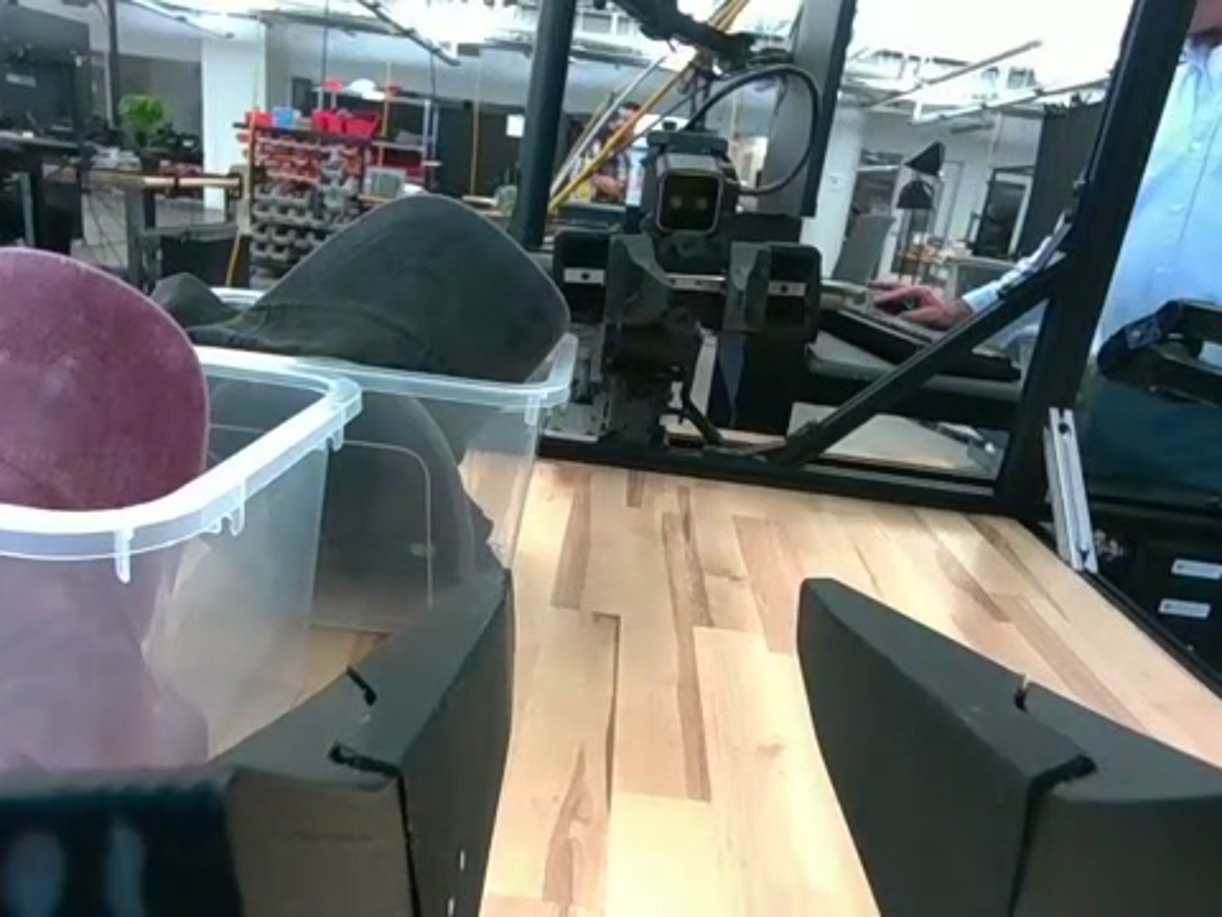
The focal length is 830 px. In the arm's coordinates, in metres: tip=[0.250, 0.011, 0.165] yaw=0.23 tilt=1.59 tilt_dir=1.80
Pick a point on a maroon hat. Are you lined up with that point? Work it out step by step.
Maroon hat: at (57, 424)
Where the gripper would land if lowered vertically: below the picture
Error right in the picture ~ -0.183 m
Error up in the picture ~ 0.161 m
Picture right, in the arm's axes = (cos(yaw), sin(yaw)) = (cos(0.23), sin(0.23)) = (0.974, 0.228)
Picture up, in the arm's axes = (-sin(yaw), cos(yaw)) = (-0.228, 0.974)
Move = error right * picture right + error up * picture up = -0.183 * (0.974, 0.228) + 0.161 * (-0.228, 0.974) = (-0.215, 0.115) m
Goal = tip + move = (0.250, 0.011) + (-0.215, 0.115) = (0.035, 0.126) m
Distance to move = sqrt((-0.215)**2 + 0.115**2) = 0.244 m
Lined up (within 0.02 m)? 0.244 >= 0.02, so no
